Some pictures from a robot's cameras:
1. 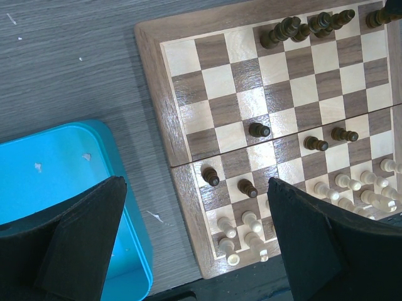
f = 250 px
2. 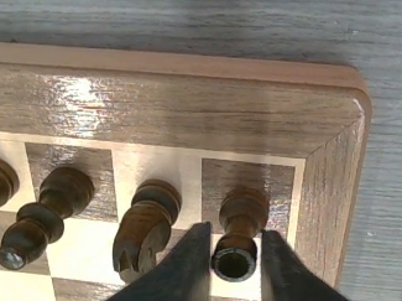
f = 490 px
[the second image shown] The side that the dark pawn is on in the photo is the left.
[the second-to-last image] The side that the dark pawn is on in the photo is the right.
